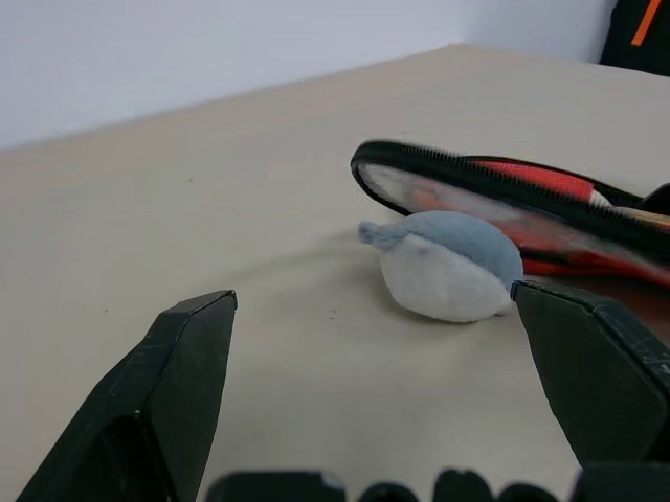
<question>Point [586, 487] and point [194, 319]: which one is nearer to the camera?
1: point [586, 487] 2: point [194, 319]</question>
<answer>1</answer>
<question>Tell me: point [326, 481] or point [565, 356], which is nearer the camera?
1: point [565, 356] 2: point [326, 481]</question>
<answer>2</answer>
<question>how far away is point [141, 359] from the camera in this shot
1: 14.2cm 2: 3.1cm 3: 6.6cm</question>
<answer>3</answer>
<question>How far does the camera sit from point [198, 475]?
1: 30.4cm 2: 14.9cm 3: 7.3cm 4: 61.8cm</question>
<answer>3</answer>
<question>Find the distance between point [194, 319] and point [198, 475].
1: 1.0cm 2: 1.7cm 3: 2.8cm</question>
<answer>3</answer>
